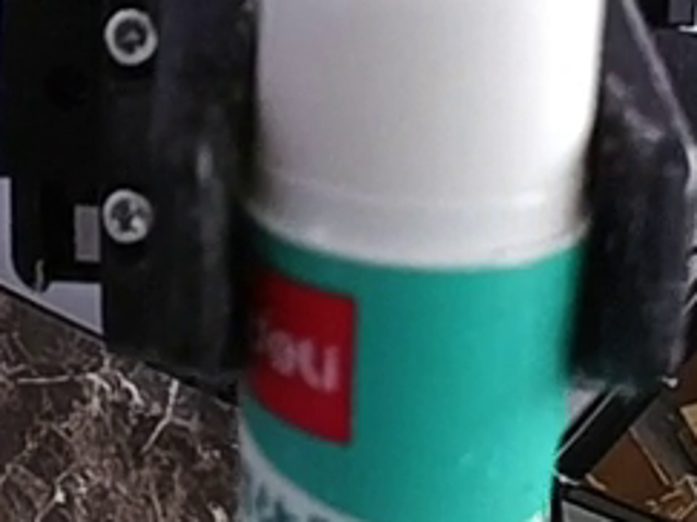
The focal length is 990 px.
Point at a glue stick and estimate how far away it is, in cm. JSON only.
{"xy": [428, 41], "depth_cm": 5.3}
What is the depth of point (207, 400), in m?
0.674
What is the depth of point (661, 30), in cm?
14.1
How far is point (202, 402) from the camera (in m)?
0.668
